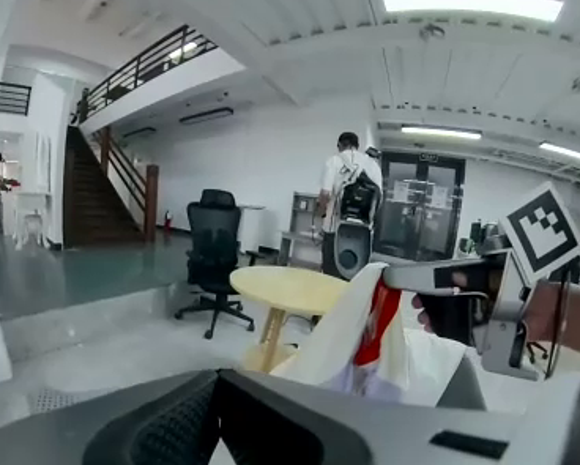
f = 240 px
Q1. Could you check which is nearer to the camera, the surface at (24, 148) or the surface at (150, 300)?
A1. surface at (150, 300)

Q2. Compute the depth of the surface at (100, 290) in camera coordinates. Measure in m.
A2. 1.38

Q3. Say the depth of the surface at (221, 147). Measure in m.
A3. 4.23

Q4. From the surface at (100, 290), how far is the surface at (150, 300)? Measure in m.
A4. 0.42

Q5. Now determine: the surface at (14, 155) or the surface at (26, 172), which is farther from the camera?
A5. surface at (14, 155)

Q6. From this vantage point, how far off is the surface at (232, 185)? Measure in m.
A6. 4.15

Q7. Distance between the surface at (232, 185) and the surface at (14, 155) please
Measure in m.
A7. 5.73

